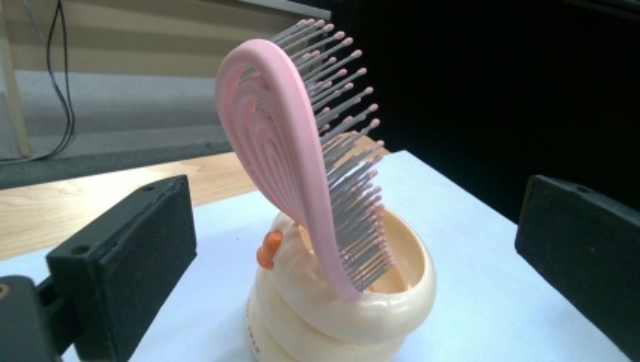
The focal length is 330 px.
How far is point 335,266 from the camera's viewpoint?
0.12 m

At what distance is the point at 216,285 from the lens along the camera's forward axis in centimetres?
24.8

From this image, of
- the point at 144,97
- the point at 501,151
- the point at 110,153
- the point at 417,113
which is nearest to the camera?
the point at 501,151

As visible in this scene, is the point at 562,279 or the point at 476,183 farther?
the point at 476,183

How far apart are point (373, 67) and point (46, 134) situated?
1.38 meters

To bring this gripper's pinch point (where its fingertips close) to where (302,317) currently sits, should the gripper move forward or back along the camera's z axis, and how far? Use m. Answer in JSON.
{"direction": "forward", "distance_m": 0.054}

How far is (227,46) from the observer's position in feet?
4.81

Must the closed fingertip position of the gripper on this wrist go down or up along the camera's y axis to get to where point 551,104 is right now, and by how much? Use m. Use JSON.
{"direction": "up", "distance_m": 0.233}

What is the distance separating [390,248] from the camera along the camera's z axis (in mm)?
215

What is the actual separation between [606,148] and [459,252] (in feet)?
2.77

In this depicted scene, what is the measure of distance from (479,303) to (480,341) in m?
0.04

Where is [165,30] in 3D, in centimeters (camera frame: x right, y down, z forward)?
(-60.7, -59.0, 127.6)

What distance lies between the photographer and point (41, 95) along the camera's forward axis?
4.137 ft

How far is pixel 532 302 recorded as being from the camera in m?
0.34

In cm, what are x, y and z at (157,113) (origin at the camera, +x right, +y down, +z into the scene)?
(-86.0, -35.6, 172.9)

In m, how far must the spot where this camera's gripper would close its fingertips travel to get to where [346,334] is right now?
0.09

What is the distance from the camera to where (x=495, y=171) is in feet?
3.64

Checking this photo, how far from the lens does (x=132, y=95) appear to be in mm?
1803

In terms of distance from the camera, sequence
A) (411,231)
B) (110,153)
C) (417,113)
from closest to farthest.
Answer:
(411,231)
(417,113)
(110,153)

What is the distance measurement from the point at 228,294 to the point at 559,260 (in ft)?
0.71

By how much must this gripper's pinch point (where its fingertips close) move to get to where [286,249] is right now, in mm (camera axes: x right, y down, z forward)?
(-27, 28, 55)

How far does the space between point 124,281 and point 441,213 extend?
16.49 inches

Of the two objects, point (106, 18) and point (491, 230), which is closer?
point (491, 230)

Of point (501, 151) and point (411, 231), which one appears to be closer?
point (411, 231)

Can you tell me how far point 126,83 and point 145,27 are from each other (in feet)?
2.67

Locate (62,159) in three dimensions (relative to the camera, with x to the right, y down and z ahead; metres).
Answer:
(-1.007, -0.086, 1.270)

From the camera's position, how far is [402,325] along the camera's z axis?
6.55 inches
